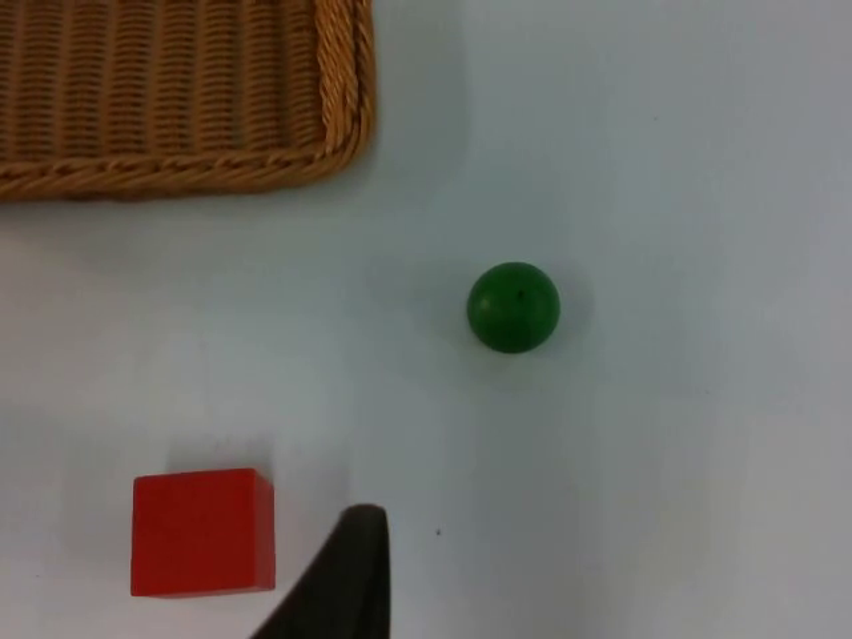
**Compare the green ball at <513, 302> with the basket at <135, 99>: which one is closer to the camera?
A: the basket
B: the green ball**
B

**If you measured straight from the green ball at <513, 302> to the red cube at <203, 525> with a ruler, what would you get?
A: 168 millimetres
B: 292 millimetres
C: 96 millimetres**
A

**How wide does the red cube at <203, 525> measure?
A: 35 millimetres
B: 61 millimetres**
B

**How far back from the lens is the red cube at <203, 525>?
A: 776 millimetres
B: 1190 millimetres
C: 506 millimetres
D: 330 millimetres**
D

